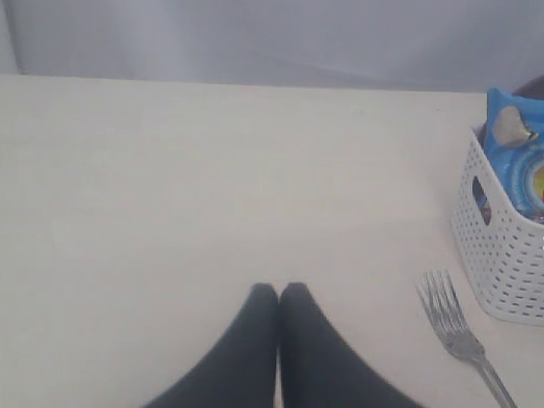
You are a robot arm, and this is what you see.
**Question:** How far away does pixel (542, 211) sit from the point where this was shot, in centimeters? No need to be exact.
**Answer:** approx. 40 cm

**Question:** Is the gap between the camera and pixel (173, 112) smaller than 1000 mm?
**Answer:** yep

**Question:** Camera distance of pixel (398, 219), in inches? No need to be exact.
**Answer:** approx. 18 in

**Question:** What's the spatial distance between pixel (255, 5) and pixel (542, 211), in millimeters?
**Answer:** approx. 466 mm

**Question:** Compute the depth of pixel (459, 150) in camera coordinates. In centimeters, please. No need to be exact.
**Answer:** approx. 57 cm

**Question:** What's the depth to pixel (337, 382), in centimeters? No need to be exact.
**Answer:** approx. 7 cm

